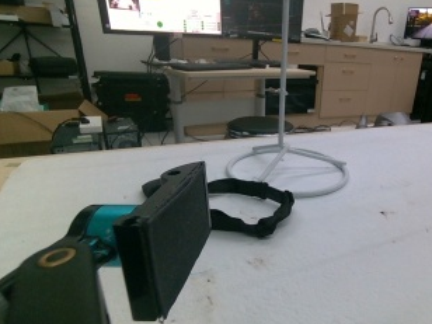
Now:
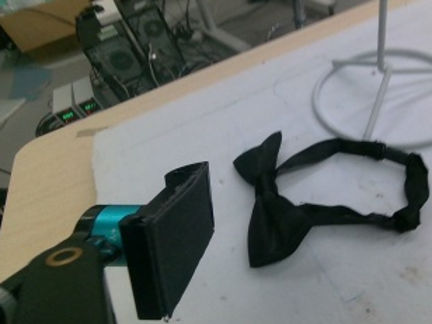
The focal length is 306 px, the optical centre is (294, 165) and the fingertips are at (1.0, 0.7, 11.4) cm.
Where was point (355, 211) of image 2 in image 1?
[226, 214]
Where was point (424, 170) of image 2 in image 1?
[291, 200]
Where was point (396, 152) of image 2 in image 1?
[274, 190]
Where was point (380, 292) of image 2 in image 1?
[225, 270]
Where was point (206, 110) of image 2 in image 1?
[138, 159]
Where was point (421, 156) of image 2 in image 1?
[292, 193]
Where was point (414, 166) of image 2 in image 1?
[285, 199]
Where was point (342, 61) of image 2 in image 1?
[259, 146]
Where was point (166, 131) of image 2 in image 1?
[95, 166]
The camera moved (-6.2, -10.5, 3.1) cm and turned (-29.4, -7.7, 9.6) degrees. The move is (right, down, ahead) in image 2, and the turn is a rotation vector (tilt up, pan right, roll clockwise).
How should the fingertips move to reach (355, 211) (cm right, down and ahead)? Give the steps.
Match in image 1: (226, 214)
Lens distortion: small
Without the rotation = (226, 214) rotated by (29.4, 7.7, -9.6) degrees = (262, 61)
Disparity in y = 61 - 211 = -150 px
Pixels from centre = 61 - 165 = -104 px
Depth = (focal length × move down - pixels from centre × move ahead) / disparity = (306 × (-10.5) - (-104) × 3.1) / (-150) = (-3213 - (-322.4)) / (-150) = -2890.6 / (-150) = 19.3 cm
Right of the camera = (x - centre x) × depth / focal length = (355 - 294) × 19.3 / 306 = 3.8 cm
Down from the camera = (y - centre y) × depth / focal length = (211 - 165) × 19.3 / 306 = 2.9 cm
From the fingertips = (right, down, depth) - fingertips = (3.8, 2.9, 19.3) - (1.0, 0.7, 11.4) = (2.8, 2.2, 7.9) cm
Between the fingers? no
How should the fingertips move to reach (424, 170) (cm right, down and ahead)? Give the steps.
Match in image 1: (291, 200)
Lens distortion: small
Without the rotation = (291, 200) rotated by (29.4, 7.7, -9.6) degrees = (327, 32)
Disparity in y = 32 - 170 = -138 px
Pixels from centre = 32 - 165 = -133 px
Depth = (focal length × move down - pixels from centre × move ahead) / disparity = (306 × (-10.5) - (-133) × 3.1) / (-138) = (-3213 - (-412.3)) / (-138) = -2800.7 / (-138) = 20.3 cm
Right of the camera = (x - centre x) × depth / focal length = (424 - 294) × 20.3 / 306 = 8.6 cm
Down from the camera = (y - centre y) × depth / focal length = (170 - 165) × 20.3 / 306 = 0.3 cm
From the fingertips = (right, down, depth) - fingertips = (8.6, 0.3, 20.3) - (1.0, 0.7, 11.4) = (7.6, -0.4, 8.9) cm
Between the fingers? no
